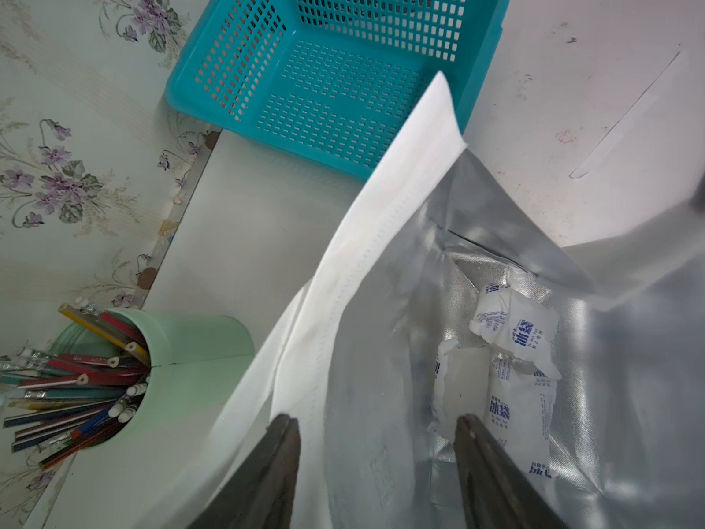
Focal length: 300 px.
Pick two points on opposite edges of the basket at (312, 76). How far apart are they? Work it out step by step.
Physical size: about 36.3 cm
Edges: (166, 89), (479, 89)
Size in the image = 479 - 166 = 313 px
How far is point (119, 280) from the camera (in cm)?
42.5
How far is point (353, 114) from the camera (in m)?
0.436
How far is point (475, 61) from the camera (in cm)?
31.7
